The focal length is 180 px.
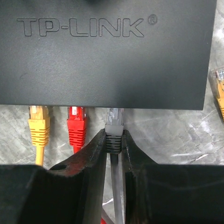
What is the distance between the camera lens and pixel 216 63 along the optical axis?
5.15 inches

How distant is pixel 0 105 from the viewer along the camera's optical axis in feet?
0.51

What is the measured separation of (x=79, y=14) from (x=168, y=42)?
0.06 meters

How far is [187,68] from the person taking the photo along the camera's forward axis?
0.11 metres

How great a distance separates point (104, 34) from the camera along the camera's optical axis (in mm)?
112

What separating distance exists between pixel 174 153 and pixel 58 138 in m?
0.10

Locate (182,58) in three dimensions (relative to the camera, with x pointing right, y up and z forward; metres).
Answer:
(0.043, 0.032, 0.109)

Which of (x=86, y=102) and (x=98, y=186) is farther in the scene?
(x=86, y=102)

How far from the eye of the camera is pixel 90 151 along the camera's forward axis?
0.320 feet

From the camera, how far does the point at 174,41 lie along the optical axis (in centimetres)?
10.8

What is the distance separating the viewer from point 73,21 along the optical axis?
4.43 inches

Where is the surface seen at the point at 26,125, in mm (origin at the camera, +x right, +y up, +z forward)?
(-72, -12, 158)

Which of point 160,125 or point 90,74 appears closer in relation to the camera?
point 90,74

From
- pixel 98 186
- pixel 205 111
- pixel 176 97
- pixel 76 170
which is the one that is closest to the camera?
pixel 76 170

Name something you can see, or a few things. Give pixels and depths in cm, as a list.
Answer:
- switch (89, 60): 11.7 cm
- grey plug (114, 123): 13.4 cm
- red plug (76, 125): 13.7 cm

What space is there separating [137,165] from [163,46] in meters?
0.07

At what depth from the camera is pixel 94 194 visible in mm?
81

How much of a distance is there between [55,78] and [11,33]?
0.04 meters
